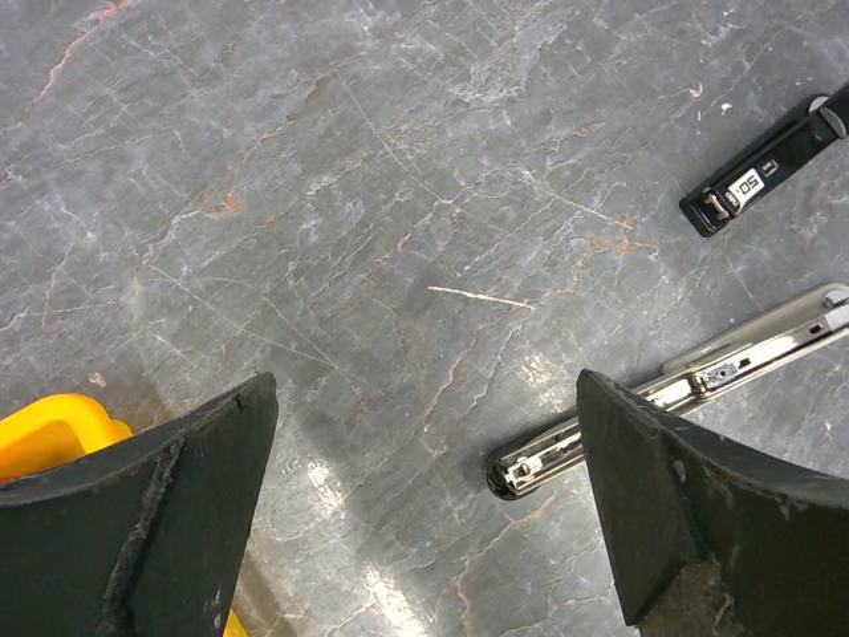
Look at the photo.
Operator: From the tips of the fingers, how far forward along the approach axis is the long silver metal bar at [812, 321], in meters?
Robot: 0.127 m
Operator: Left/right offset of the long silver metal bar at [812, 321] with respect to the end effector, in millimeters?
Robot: 244 mm right
